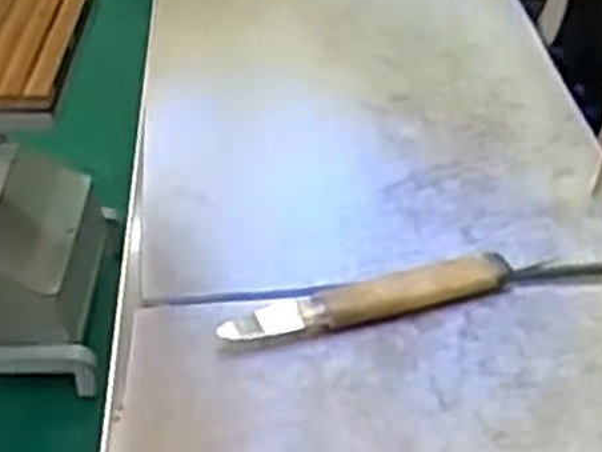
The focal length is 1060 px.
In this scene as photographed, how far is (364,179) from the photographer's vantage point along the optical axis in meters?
0.70

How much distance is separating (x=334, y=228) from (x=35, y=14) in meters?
0.96

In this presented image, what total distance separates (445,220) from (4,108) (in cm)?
80.5

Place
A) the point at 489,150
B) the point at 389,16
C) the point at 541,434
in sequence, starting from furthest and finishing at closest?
1. the point at 389,16
2. the point at 489,150
3. the point at 541,434

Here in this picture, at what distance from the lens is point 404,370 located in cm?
55.8

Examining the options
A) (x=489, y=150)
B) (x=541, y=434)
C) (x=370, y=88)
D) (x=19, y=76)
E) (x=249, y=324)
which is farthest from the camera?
(x=19, y=76)

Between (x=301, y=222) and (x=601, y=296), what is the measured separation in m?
0.18

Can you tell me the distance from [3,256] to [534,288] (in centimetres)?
110.2

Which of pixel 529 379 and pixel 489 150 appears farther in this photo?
pixel 489 150

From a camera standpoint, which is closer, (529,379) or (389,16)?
(529,379)

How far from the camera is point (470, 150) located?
28.91 inches

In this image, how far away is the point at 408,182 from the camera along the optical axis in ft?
2.30

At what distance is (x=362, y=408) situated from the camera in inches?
21.25

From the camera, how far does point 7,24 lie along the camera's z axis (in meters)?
1.48

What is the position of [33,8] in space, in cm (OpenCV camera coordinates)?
(-37.9, -30.9, 148.9)

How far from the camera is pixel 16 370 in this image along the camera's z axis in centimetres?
158.9

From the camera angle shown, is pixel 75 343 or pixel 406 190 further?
pixel 75 343

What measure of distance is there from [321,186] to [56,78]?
2.448 feet

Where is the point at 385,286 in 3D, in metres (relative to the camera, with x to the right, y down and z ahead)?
(0.046, 0.033, 0.596)

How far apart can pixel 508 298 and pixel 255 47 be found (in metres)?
0.42

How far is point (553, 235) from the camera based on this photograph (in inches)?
25.80

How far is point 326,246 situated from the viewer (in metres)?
0.65

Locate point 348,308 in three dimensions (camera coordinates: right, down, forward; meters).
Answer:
(0.026, 0.045, 0.587)
